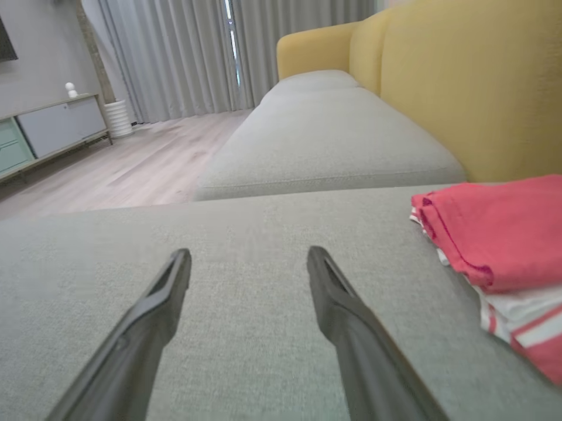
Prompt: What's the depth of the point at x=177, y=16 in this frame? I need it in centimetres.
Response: 321.0 cm

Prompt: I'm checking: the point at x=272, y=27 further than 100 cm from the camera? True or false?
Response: true

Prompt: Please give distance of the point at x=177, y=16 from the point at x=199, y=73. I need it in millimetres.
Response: 605 mm

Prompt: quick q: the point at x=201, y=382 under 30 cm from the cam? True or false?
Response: true

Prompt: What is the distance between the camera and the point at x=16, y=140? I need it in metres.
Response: 1.778 m

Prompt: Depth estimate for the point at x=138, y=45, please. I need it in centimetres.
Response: 335.3 cm

